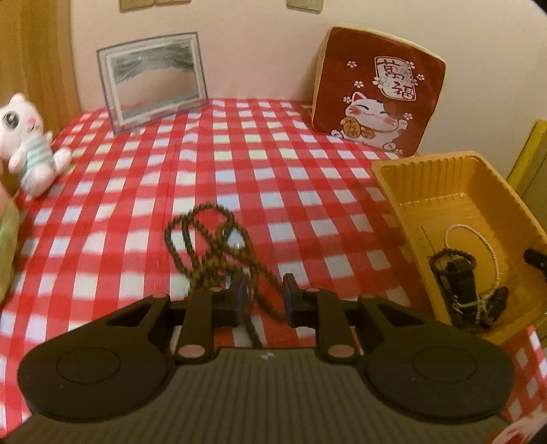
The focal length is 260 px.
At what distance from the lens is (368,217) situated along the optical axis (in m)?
0.321

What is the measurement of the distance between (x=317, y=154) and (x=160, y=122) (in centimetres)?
31.5

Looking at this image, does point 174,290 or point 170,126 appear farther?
point 170,126

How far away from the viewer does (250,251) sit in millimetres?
263

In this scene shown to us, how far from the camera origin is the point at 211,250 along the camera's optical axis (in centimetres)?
25.6

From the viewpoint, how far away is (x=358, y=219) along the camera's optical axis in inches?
12.48

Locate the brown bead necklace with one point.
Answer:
[212, 246]

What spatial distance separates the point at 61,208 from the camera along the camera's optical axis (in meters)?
0.269

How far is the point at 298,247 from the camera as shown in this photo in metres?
0.277

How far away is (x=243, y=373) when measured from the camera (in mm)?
52

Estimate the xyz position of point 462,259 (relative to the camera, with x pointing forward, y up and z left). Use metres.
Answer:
(0.246, -0.054, -0.245)

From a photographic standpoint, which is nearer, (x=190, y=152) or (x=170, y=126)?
(x=190, y=152)

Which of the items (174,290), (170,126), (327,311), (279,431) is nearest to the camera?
(279,431)

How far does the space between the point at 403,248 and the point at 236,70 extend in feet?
1.685

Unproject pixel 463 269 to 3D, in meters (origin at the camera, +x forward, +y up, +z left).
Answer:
(0.222, -0.060, -0.224)

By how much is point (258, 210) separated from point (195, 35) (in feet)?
1.359

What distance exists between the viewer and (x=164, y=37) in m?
0.380

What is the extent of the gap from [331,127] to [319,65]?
0.126 meters
